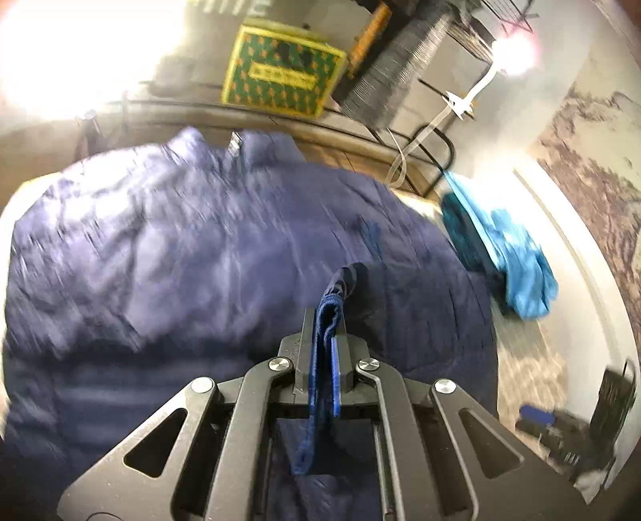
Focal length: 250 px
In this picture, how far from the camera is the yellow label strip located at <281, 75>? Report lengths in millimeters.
Close to 590 millimeters.

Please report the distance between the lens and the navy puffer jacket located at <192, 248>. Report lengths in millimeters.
The depth is 198 millimeters.

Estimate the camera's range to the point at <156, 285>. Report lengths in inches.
6.4 inches or so.

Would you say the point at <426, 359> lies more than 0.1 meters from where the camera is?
yes

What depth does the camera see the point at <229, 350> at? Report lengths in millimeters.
Maybe 163 millimeters.

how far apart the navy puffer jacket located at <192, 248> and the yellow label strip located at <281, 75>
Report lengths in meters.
Just about 0.660 meters.

